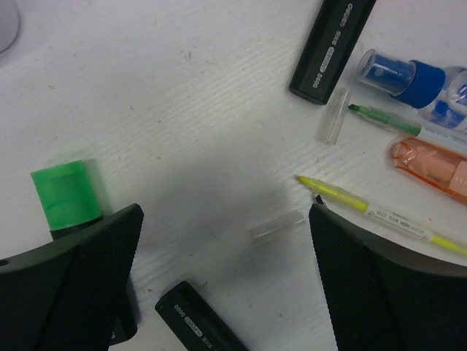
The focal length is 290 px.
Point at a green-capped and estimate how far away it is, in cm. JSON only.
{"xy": [68, 201], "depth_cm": 14.4}
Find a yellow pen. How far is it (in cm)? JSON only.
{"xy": [372, 211], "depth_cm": 17.3}
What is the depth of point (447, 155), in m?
0.17
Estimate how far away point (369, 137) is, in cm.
17.4
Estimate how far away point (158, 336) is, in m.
0.17
